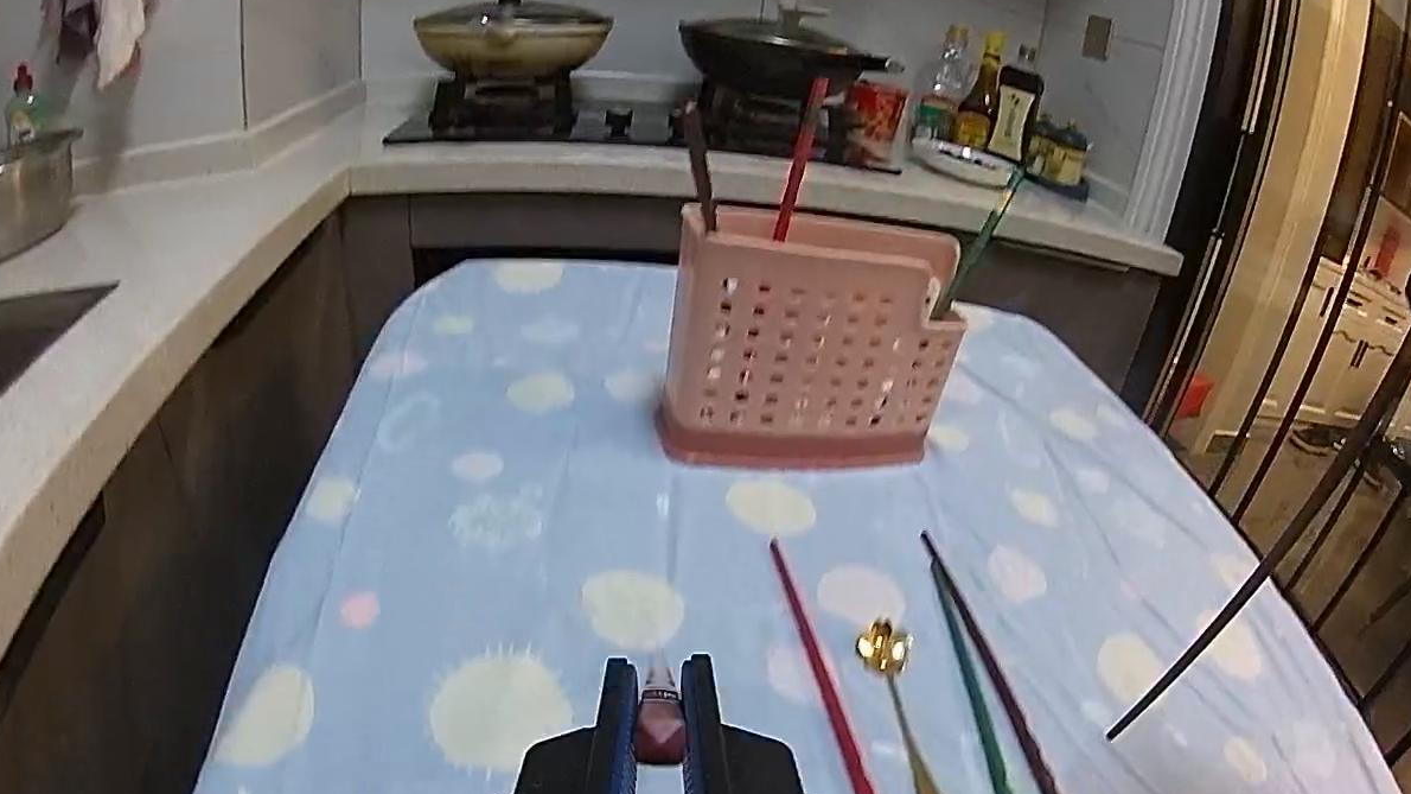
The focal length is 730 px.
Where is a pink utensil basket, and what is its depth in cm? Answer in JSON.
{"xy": [810, 351], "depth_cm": 41.6}
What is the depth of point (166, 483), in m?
0.454
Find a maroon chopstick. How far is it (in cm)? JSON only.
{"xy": [1014, 711], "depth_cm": 31.7}
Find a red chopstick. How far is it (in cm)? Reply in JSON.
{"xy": [817, 662], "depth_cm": 33.5}
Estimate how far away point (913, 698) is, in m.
0.325
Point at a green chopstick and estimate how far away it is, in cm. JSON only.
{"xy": [968, 668], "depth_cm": 33.9}
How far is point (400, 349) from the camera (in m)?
0.536
